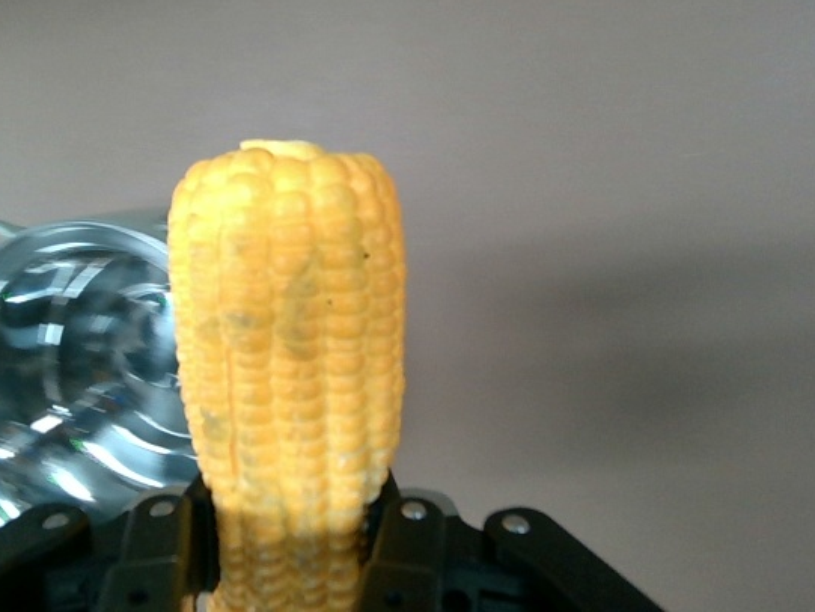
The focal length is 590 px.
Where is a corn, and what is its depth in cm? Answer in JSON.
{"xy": [285, 228], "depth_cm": 10.2}
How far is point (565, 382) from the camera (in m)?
0.425
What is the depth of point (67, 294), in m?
0.397
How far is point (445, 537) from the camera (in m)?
0.109
